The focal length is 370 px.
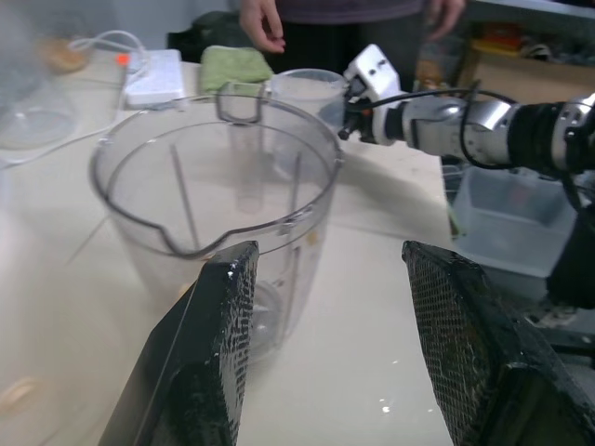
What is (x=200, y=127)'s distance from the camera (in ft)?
0.802

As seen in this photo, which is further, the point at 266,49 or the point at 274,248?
the point at 266,49

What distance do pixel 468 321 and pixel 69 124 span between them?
0.590 metres

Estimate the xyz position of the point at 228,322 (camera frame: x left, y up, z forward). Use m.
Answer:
(0.012, -0.018, 0.065)

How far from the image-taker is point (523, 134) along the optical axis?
330 mm

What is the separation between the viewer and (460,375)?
69mm

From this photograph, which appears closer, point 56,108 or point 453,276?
point 453,276

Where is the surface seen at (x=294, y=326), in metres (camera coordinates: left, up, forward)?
(0.001, -0.089, 0.316)

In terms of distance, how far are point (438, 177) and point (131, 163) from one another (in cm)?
40.1

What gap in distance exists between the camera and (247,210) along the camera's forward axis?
11.61 inches

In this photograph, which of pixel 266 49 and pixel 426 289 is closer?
pixel 426 289

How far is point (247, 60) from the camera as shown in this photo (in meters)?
0.669

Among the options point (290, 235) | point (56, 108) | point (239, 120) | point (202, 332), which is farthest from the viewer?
point (56, 108)

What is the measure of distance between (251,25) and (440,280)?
566 millimetres

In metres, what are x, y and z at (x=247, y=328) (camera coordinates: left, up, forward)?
(0.011, -0.024, 0.083)

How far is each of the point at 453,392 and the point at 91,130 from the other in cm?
56.7

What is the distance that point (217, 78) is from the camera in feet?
2.038

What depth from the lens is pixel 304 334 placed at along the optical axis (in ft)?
1.023

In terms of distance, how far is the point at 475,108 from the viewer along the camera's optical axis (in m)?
0.367

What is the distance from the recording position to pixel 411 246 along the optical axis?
0.321ft

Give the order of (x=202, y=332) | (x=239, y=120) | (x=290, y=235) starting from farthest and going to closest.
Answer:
(x=239, y=120)
(x=290, y=235)
(x=202, y=332)

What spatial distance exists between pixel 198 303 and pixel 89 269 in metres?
0.332

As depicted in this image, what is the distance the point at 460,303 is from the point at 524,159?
1.099ft
